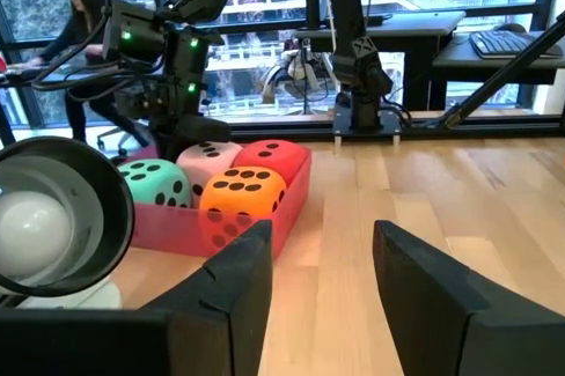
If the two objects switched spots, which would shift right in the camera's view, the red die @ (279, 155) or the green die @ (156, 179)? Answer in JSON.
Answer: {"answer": "the green die"}
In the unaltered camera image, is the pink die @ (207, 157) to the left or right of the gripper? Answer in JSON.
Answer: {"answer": "left"}
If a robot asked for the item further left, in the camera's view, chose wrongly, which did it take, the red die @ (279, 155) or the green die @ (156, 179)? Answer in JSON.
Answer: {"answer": "the red die"}
